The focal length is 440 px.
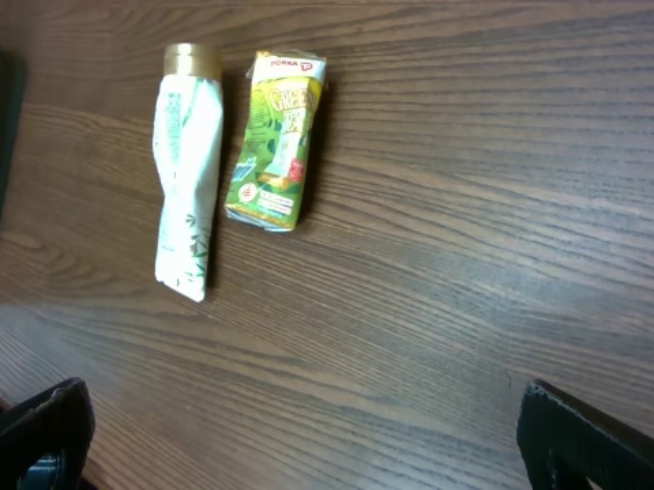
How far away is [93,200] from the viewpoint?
471mm

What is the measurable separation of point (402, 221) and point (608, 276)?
0.13m

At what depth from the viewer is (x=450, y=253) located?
307 mm

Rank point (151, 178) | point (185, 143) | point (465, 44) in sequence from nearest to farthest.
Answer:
point (465, 44), point (185, 143), point (151, 178)

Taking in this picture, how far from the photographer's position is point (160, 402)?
402mm

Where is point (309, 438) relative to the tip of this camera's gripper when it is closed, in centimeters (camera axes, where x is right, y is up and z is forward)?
(-0.8, -11.3, 24.1)

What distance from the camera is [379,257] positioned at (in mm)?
328

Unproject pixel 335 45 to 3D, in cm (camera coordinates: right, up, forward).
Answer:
(0.7, 16.4, 36.3)

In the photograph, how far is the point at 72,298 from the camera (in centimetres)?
46.9

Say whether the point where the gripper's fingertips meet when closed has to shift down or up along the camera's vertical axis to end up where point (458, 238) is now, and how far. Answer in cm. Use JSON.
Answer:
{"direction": "up", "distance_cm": 3.9}

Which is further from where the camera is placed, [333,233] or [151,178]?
[151,178]

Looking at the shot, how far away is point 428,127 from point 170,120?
20.5cm

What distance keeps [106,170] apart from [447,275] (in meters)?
0.37

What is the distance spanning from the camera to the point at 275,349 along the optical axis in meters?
0.36

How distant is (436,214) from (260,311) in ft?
0.53

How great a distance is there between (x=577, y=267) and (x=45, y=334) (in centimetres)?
52.4

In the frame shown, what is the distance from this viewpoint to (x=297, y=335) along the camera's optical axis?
1.145 ft

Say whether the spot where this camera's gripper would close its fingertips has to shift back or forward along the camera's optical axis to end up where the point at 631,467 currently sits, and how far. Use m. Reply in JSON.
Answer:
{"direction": "back", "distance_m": 0.029}

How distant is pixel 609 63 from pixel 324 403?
296mm

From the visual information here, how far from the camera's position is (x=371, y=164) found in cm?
33.8

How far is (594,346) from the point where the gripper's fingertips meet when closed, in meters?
0.24

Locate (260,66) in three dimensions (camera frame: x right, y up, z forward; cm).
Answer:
(-5.1, 13.7, 33.4)

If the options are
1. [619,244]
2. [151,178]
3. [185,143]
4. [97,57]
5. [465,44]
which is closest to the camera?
[619,244]

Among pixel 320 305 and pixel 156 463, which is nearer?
pixel 320 305

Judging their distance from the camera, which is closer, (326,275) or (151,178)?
(326,275)

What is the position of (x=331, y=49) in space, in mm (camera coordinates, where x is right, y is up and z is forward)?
(4, 162, 364)

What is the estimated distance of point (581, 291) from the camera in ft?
0.90
